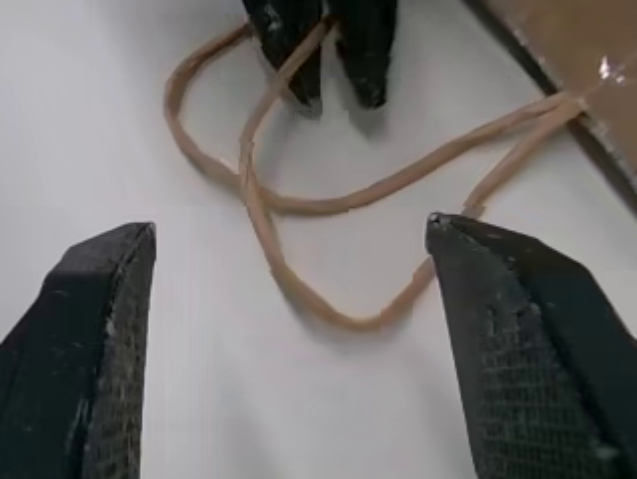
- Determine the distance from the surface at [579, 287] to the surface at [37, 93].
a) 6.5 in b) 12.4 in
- a
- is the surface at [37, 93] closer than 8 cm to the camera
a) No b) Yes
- a
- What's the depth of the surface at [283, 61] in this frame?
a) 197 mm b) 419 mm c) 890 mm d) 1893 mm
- a
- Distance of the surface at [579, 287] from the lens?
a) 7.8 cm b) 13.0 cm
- a
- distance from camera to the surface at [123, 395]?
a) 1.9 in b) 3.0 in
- b
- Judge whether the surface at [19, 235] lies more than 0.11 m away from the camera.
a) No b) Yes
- b
